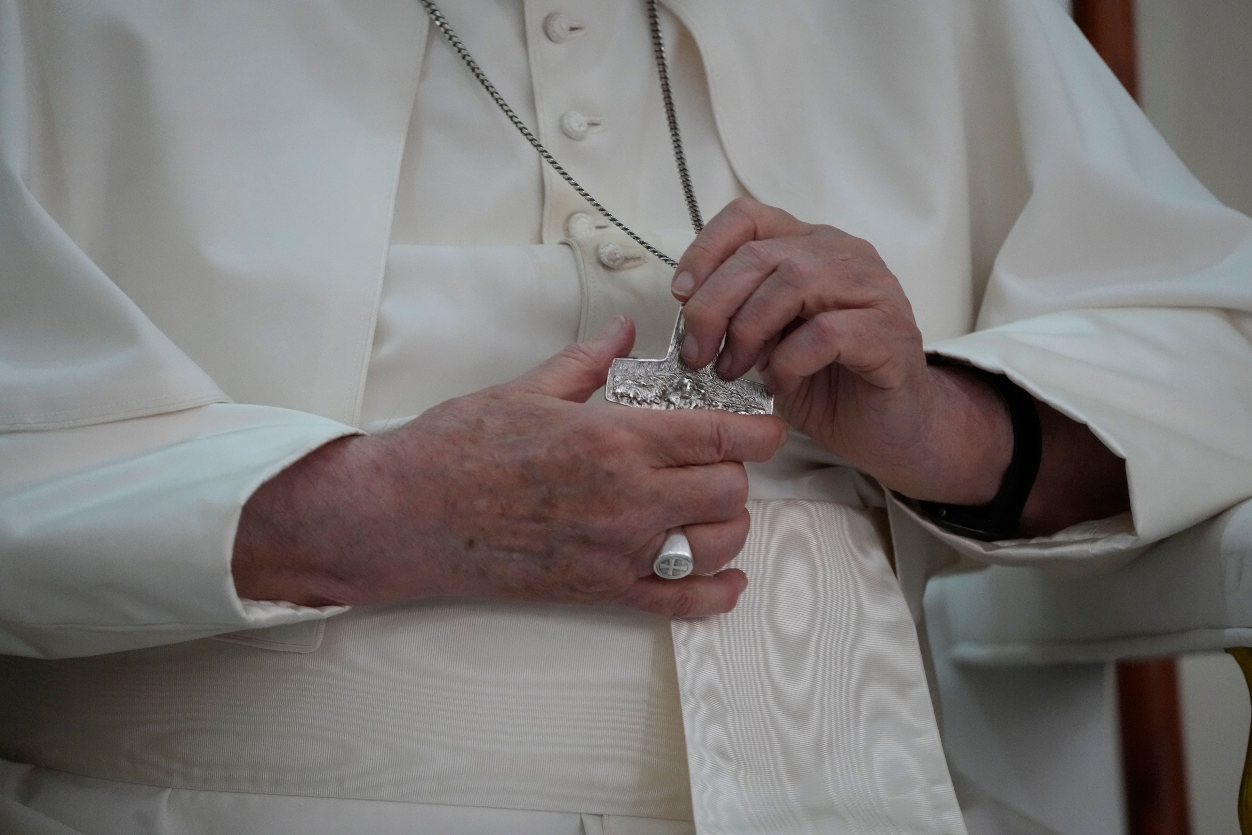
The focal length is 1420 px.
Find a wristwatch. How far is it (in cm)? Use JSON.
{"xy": [1016, 475], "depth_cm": 54.7}
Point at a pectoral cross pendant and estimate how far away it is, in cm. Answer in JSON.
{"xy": [682, 385], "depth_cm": 50.4}
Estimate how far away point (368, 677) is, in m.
0.51
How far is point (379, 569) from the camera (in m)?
0.48
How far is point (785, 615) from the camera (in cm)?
53.1
